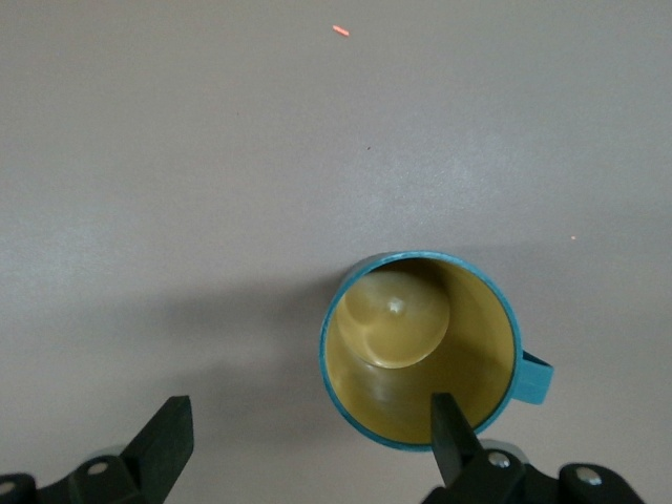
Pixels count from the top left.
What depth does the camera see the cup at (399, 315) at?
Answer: about 25.6 cm
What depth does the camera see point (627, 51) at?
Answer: about 24.8 cm
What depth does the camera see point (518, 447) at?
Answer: about 25.4 cm
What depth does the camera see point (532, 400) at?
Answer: about 17.7 cm
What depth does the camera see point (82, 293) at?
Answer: about 26.4 cm
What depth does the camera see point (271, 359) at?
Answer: about 26.2 cm
